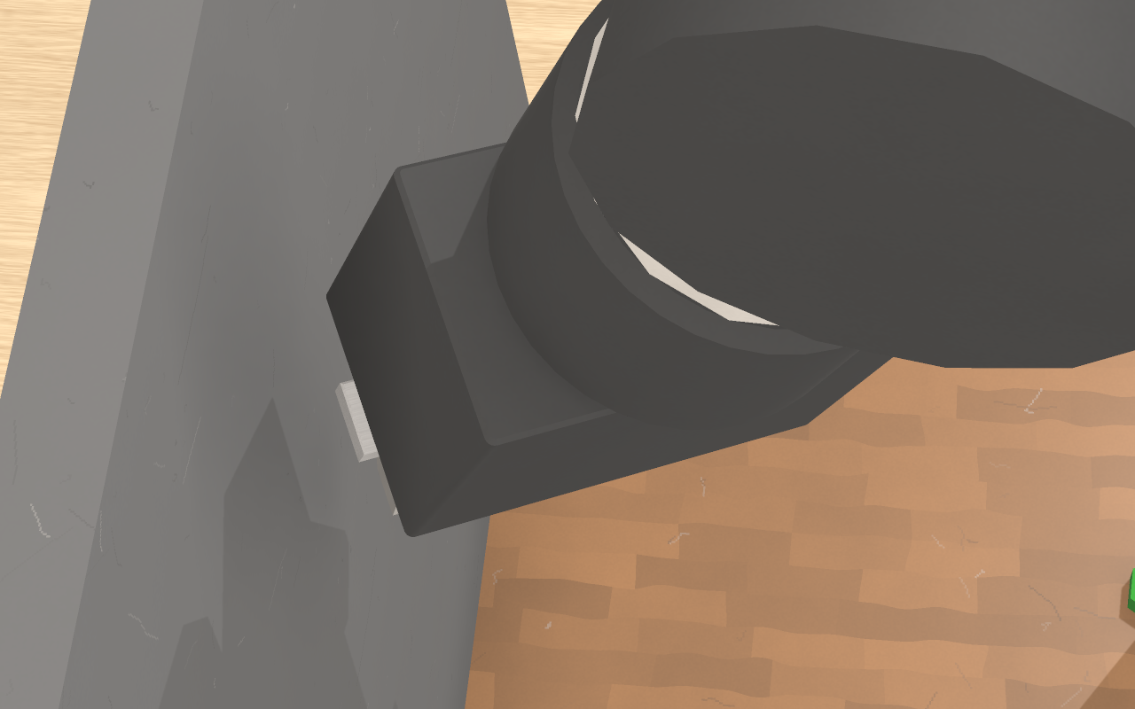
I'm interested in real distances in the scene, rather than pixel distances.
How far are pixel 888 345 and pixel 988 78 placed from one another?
7.1 centimetres

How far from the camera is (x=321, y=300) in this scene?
51.1 cm

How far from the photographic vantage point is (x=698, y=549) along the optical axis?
2.391ft

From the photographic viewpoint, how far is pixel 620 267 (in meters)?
0.359

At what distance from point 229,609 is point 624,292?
13.0cm

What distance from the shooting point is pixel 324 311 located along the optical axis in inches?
20.25

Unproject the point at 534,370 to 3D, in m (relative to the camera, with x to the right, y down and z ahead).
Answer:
(-0.005, 0.003, 0.398)

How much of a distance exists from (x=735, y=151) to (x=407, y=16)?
0.305 m

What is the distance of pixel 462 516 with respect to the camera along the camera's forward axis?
1.457 ft

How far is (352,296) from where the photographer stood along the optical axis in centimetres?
44.2

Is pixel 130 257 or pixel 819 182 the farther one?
pixel 130 257

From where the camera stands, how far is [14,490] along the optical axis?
14.90 inches

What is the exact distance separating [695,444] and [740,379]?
0.083 meters

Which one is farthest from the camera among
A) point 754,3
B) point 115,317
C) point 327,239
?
point 327,239

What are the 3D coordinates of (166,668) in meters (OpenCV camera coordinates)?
(-0.069, 0.054, 0.415)

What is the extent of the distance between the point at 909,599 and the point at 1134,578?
0.215 feet

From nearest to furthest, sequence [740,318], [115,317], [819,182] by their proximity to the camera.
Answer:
[819,182] < [740,318] < [115,317]

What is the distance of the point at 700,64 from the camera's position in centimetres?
27.0

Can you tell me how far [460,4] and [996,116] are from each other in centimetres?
39.6

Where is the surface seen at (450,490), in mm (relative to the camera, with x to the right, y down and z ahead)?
(-20, 24, 418)

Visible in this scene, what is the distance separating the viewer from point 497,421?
393mm

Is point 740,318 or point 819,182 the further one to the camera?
point 740,318

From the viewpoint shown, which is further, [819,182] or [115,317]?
[115,317]
